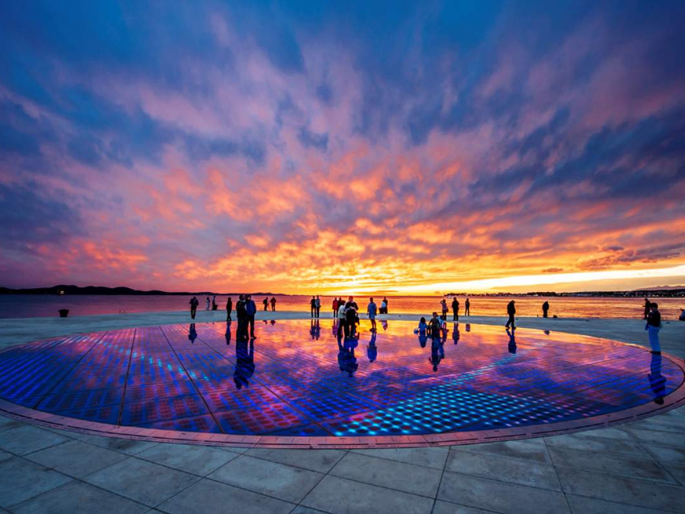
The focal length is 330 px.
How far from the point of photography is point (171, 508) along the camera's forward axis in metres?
3.10

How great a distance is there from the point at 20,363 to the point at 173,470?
9219 mm

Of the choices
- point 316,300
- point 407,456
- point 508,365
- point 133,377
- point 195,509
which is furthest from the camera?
point 316,300

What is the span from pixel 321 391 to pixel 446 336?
1099 cm

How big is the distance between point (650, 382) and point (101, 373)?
1378 cm

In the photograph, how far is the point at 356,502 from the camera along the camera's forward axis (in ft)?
10.6

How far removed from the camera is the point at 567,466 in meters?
4.05

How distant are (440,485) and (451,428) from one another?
6.35ft

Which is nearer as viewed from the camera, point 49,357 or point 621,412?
point 621,412

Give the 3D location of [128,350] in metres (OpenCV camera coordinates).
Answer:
(-7.91, 3.48, 11.84)

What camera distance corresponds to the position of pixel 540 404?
6.55 metres

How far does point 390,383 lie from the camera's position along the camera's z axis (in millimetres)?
8151

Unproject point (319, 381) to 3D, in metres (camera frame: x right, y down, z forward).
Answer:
(-0.58, 3.14, 8.24)

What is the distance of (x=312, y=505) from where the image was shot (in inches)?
125

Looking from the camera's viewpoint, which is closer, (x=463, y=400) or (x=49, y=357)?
(x=463, y=400)

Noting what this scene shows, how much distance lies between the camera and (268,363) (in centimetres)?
1009

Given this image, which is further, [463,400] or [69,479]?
[463,400]

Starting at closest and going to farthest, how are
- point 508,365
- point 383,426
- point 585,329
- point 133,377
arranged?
point 383,426, point 133,377, point 508,365, point 585,329

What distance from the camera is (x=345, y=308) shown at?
16897 mm

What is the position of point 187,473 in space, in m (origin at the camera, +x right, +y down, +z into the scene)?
(-1.81, 2.53, 3.75)

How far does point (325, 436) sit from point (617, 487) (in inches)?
135

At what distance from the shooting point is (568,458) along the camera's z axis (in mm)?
4252

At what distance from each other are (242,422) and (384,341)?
10170 millimetres
